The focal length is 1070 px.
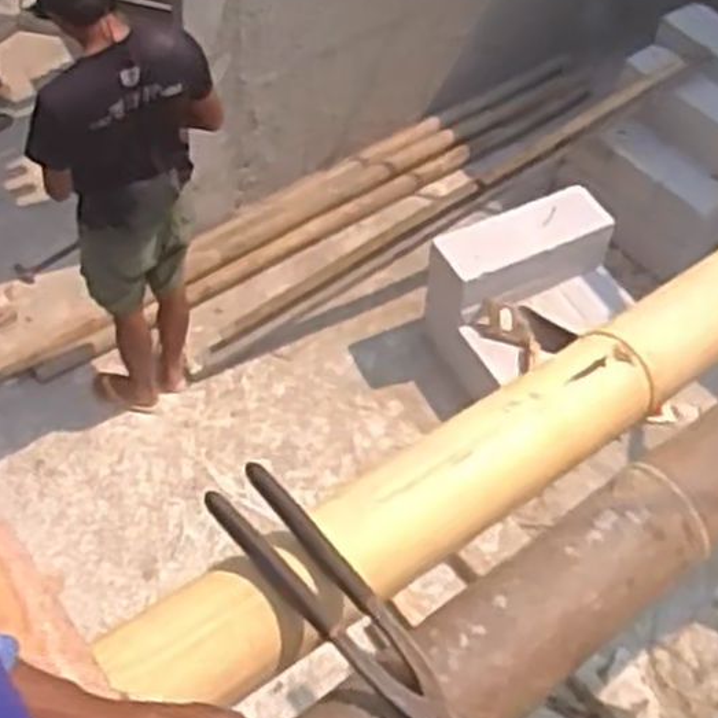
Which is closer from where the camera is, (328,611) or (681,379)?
(328,611)

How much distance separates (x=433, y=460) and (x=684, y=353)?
0.251m

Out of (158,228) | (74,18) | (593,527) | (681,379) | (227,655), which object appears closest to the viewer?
(227,655)

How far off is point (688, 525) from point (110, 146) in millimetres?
1919

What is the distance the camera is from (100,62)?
2350mm

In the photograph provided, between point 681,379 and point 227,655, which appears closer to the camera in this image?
point 227,655

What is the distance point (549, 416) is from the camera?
833 millimetres

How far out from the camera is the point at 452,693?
710 millimetres

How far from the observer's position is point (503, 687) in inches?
28.51

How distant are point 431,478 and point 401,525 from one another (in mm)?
38

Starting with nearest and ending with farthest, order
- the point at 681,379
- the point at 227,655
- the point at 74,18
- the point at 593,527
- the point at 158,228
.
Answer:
the point at 227,655
the point at 593,527
the point at 681,379
the point at 74,18
the point at 158,228

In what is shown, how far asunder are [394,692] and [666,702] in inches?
89.50

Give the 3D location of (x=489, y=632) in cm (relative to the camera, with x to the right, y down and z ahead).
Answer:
(8.3, 17.0, 73.2)

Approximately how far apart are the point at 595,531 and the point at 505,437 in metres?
0.089

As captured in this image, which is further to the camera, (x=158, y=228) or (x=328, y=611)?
(x=158, y=228)

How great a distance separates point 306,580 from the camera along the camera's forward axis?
0.716 m

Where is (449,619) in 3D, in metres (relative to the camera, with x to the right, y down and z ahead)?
(0.059, 0.165, 0.741)

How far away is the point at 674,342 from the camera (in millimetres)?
893

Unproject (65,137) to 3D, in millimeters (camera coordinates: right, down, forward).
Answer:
(-676, -508, 2398)

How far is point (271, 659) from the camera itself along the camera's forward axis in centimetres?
70.8

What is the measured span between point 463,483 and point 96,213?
1993mm

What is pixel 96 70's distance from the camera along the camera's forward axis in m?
2.328

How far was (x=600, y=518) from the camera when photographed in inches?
31.56
